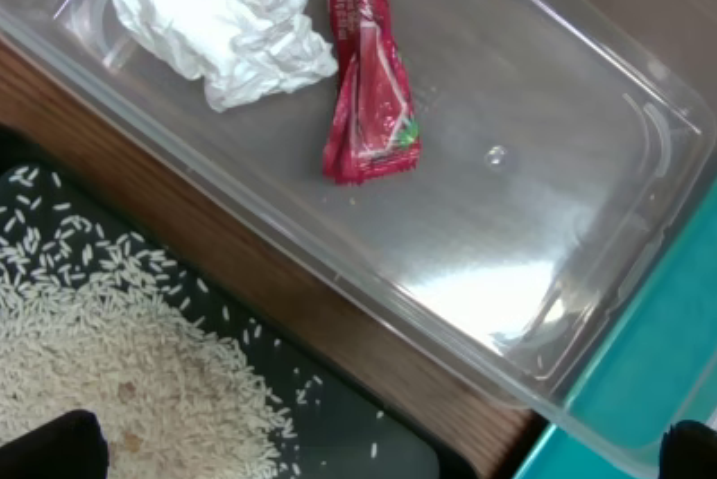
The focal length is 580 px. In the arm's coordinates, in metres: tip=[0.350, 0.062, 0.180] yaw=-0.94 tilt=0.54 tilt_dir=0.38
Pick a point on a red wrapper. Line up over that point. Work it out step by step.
Red wrapper: pixel (373, 139)
Where the gripper would land: (324, 335)
Error right in the image: about 0.018 m
Error up in the image: about 0.088 m
Image right, in the arm's axes = (cos(yaw), sin(yaw)) = (cos(-0.94), sin(-0.94)) = (0.590, -0.808)
Image up, in the arm's axes = (-sin(yaw), cos(yaw)) = (0.808, 0.590)
Move = error right * image right + error up * image up = 0.018 * (0.590, -0.808) + 0.088 * (0.808, 0.590) = (0.082, 0.037) m
Goal = tip + move = (0.350, 0.062) + (0.082, 0.037) = (0.432, 0.099) m
Length of the move = sqrt(0.082^2 + 0.037^2) = 0.090 m
Lined up before the move (within 0.02 m)? 0.090 >= 0.02, so no
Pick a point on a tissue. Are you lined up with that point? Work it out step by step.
Tissue: pixel (210, 6)
Where the gripper would land: (324, 335)
Error right in the image: about -0.048 m
Error up in the image: about 0.129 m
Image right, in the arm's axes = (cos(yaw), sin(yaw)) = (cos(-0.94), sin(-0.94)) = (0.590, -0.808)
Image up, in the arm's axes = (-sin(yaw), cos(yaw)) = (0.808, 0.590)
Move = error right * image right + error up * image up = -0.048 * (0.590, -0.808) + 0.129 * (0.808, 0.590) = (0.076, 0.115) m
Goal = tip + move = (0.350, 0.062) + (0.076, 0.115) = (0.426, 0.177) m
Length of the move = sqrt(0.076^2 + 0.115^2) = 0.138 m
Lined up (within 0.02 m)? 0.138 >= 0.02, so no
